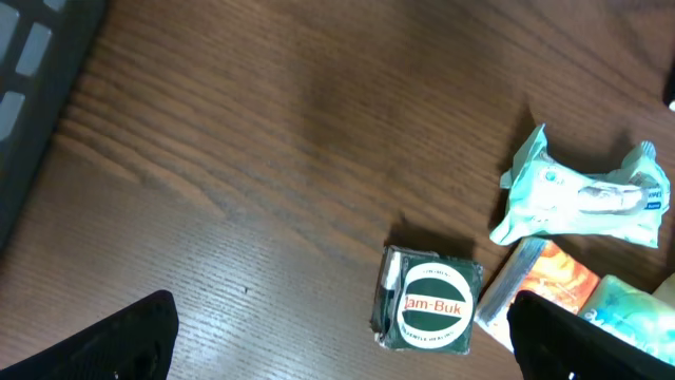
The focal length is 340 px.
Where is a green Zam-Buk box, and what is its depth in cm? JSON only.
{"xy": [427, 290], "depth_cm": 21.7}
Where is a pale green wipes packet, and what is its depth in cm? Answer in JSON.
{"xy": [565, 201], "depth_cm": 21.3}
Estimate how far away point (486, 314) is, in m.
0.231
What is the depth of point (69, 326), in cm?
22.7
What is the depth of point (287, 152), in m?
0.234
